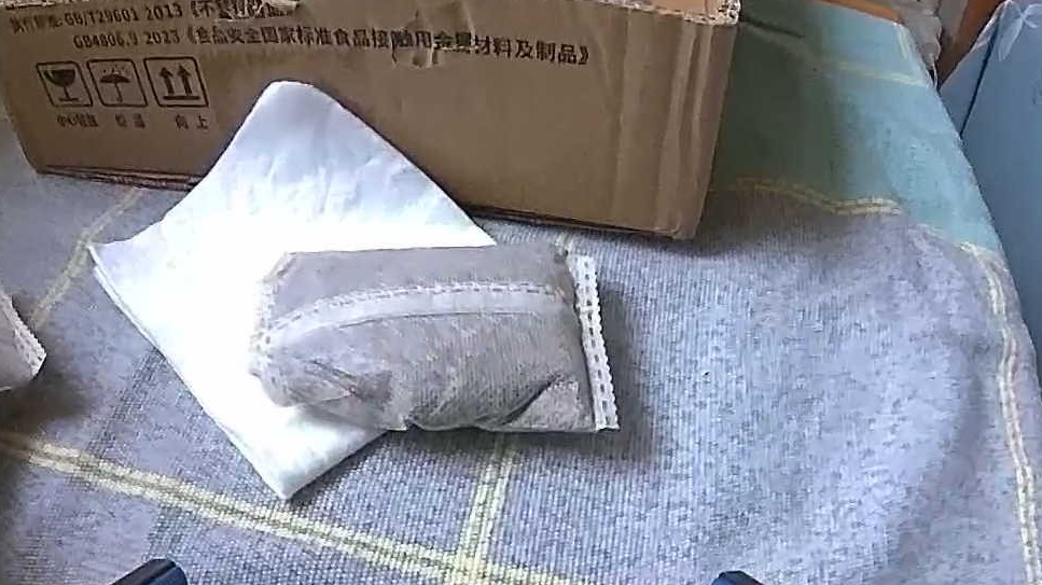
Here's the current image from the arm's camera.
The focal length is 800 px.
the brown cardboard box at 127,49 to the white cloth at 306,175 dist (centimetres):
7.2
the white cloth at 306,175 depth (centimetres):
23.2
the grey pouch at 444,335 depth (from camera) (centimetres):
18.8
the grey pouch at 444,335 long side (centimetres):
8.7
